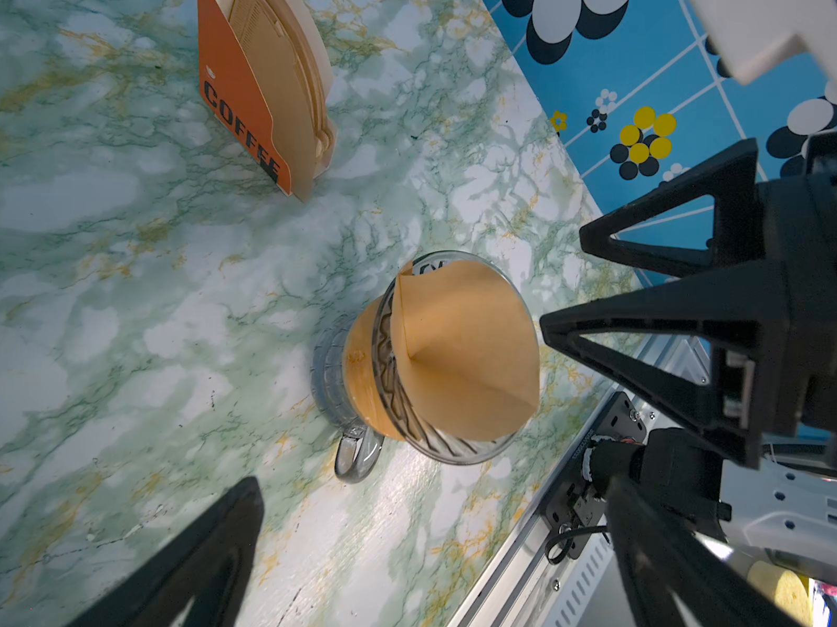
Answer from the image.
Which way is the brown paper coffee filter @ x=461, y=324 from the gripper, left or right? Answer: right
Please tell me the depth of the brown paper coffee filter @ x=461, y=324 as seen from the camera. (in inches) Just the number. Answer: 8.9
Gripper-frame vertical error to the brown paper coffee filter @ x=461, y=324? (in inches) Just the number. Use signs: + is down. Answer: 1.2
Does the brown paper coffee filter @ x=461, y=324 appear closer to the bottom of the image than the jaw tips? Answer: no
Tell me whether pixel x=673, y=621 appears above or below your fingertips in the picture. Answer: below
